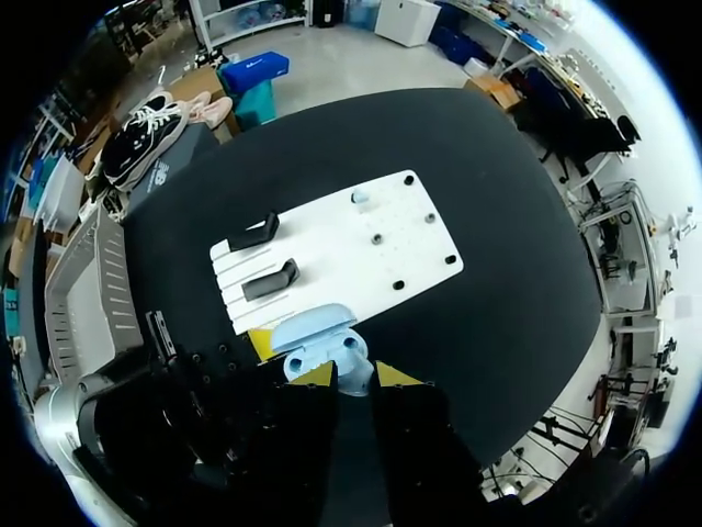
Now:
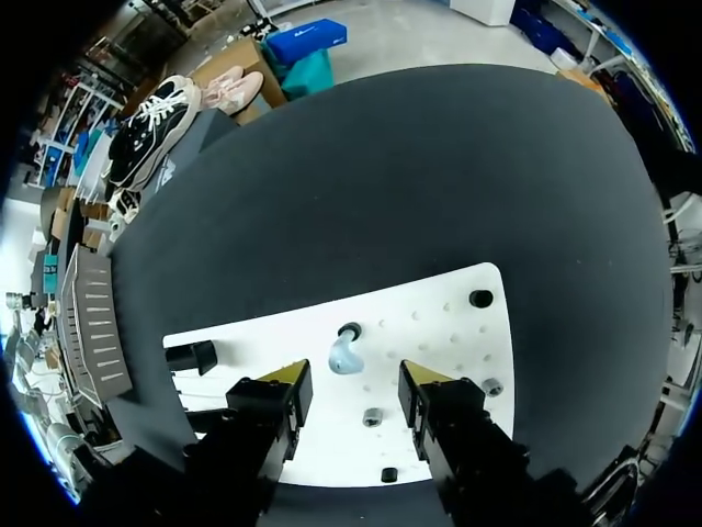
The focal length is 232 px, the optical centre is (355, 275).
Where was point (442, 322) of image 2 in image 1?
[395, 192]
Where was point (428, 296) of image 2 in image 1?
[386, 183]
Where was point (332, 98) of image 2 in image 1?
[322, 111]
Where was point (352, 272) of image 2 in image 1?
[349, 180]
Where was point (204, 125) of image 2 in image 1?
[194, 135]
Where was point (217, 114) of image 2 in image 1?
[204, 127]
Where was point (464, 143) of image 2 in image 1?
[390, 129]
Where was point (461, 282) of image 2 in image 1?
[399, 177]
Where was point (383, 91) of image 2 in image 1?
[348, 108]
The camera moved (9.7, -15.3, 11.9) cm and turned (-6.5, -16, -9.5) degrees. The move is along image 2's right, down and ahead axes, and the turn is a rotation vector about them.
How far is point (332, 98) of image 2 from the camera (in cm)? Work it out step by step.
Same point in image 1: (322, 111)
Lens distortion: too large to triangulate
Depth ≈ 15.8 cm
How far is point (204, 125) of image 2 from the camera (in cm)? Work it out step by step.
Same point in image 1: (194, 135)
Lens distortion: too large to triangulate
Depth ≈ 34.3 cm
